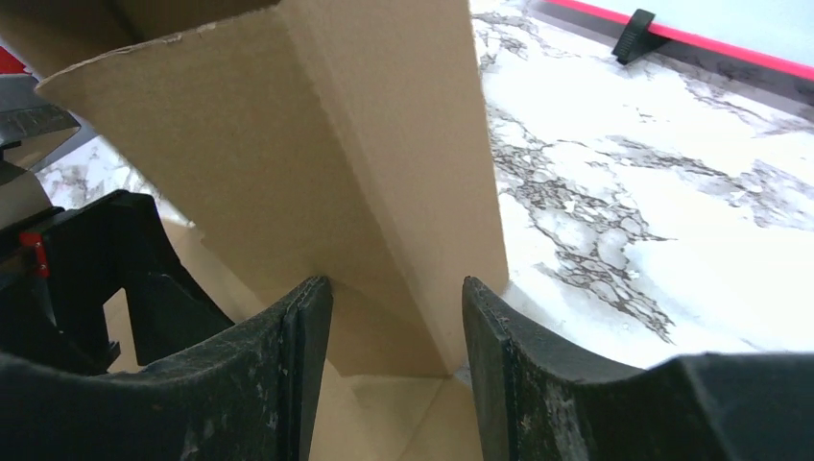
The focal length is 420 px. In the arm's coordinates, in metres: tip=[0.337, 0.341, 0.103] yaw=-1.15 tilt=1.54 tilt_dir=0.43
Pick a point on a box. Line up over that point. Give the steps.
Box: at (289, 109)
Where the gripper would land: (394, 285)
Offset right in the picture ≈ 0.001 m
Offset up in the picture ≈ -0.002 m
Picture right, in the arm's axes = (cos(yaw), sin(yaw)) = (cos(-1.15), sin(-1.15)) = (0.408, -0.913)
Picture up, in the arm's axes = (-sin(yaw), cos(yaw)) = (0.913, 0.408)
Move = offset right × picture right + offset up × picture up = 0.001 × (0.408, -0.913) + (-0.002) × (0.913, 0.408) = (-0.001, -0.002) m
Target = tip + move = (0.337, 0.341) + (-0.001, -0.002) = (0.336, 0.339) m
Length of the move = √((-0.001)² + (-0.002)²) = 0.002 m
Lined up before moving (within 0.02 m)? 0.002 < 0.02, so yes
